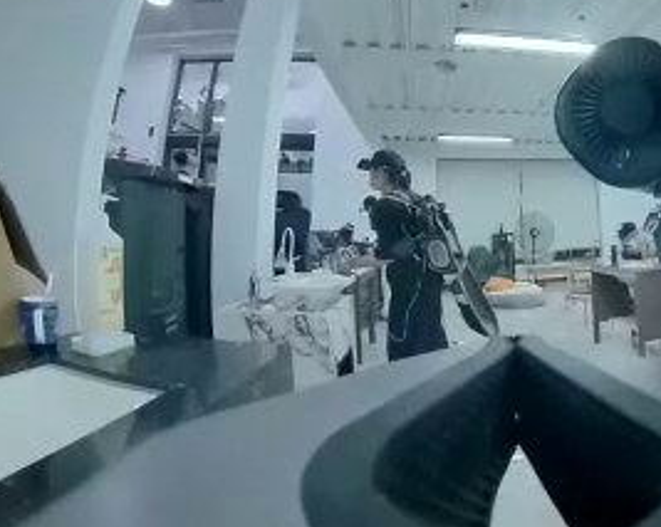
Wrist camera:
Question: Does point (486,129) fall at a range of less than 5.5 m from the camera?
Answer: Yes.

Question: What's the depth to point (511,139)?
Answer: About 4.10 m.

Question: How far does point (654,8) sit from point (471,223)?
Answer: About 3.28 m.

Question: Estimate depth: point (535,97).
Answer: About 3.66 m.

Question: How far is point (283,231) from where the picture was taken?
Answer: About 3.14 m.

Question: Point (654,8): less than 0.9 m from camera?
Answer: No.

